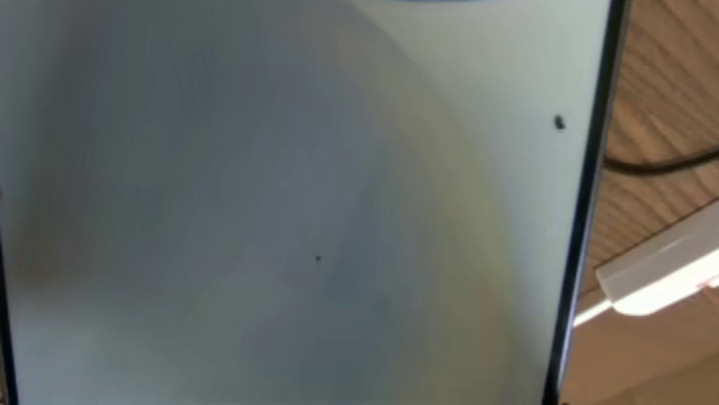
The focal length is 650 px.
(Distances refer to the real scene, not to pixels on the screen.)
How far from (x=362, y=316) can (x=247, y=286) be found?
15mm

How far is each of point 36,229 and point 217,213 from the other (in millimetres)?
21

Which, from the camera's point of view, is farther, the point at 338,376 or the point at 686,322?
the point at 686,322

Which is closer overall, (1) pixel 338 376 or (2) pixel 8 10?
(2) pixel 8 10

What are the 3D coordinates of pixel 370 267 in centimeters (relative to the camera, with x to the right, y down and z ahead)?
(0.1, 0.8, 7.7)

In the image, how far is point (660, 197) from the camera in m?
0.34

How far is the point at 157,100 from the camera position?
0.220 feet

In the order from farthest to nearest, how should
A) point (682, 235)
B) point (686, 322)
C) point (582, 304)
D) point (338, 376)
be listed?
point (686, 322) → point (582, 304) → point (682, 235) → point (338, 376)

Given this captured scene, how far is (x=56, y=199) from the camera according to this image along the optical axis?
69 millimetres

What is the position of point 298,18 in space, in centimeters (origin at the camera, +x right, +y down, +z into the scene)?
(-0.6, -1.8, 6.6)

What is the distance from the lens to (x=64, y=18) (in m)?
0.06

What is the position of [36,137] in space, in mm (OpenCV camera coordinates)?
(-35, -7, 66)

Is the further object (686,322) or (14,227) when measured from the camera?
(686,322)

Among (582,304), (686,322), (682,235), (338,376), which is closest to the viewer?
(338,376)

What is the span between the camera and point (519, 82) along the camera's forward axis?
7.0 centimetres

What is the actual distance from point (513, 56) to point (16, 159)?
0.05m

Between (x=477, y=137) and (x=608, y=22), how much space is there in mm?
17

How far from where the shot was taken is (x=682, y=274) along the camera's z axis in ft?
1.25

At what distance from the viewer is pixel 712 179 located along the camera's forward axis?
0.34m

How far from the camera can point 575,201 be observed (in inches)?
3.02

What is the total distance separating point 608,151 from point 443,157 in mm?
238

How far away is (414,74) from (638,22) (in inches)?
7.20

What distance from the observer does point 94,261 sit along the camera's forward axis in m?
0.07
